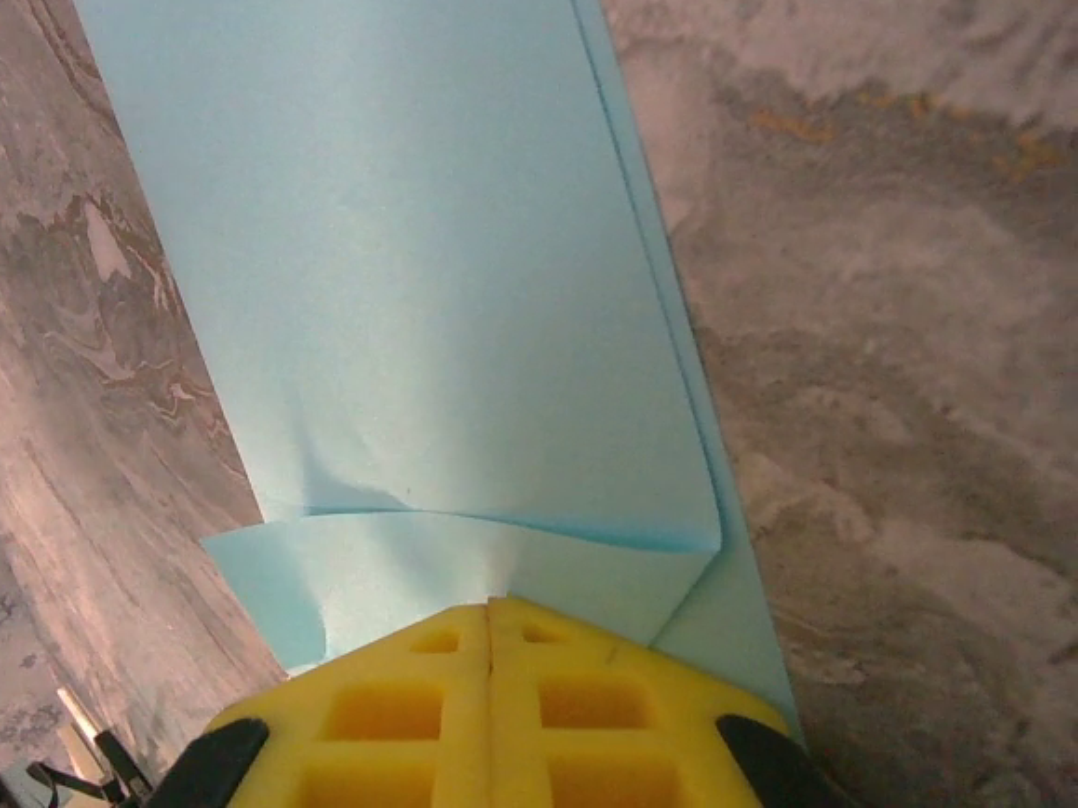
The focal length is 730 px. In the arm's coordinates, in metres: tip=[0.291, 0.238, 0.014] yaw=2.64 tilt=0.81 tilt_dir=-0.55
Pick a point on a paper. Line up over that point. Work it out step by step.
Paper: at (373, 105)
Going straight down, the gripper lands at: (504, 629)
Gap right in the image: about -0.017 m
Gap up in the image: about 0.065 m
Image right, in the arm's axes = (cos(yaw), sin(yaw)) = (cos(2.64), sin(2.64)) = (-0.877, 0.481)
Image up, in the arm's axes = (-sin(yaw), cos(yaw)) = (-0.481, -0.877)
Move = gap right * image right + gap up * image up = -0.017 * (-0.877, 0.481) + 0.065 * (-0.481, -0.877) = (-0.016, -0.065) m
Goal = tip + move = (0.291, 0.238) + (-0.016, -0.065) = (0.275, 0.173) m
Length of the move = sqrt((-0.016)^2 + (-0.065)^2) = 0.067 m
Already lined up (within 0.02 m)? 0.067 >= 0.02, so no
